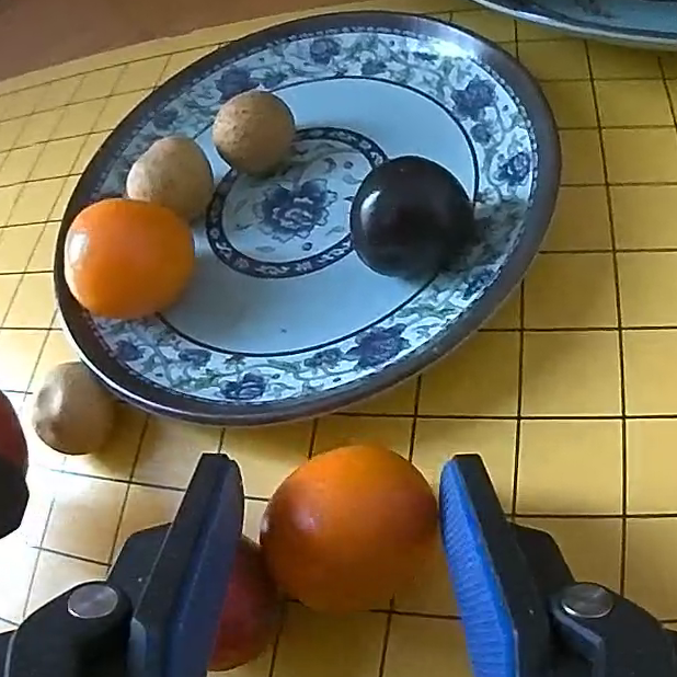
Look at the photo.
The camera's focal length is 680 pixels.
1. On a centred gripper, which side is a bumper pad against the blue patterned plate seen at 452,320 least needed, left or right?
left
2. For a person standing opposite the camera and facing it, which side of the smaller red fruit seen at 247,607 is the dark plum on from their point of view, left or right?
left
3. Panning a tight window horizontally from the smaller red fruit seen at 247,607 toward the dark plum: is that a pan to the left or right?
right
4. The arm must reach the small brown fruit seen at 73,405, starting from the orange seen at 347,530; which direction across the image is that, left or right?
left
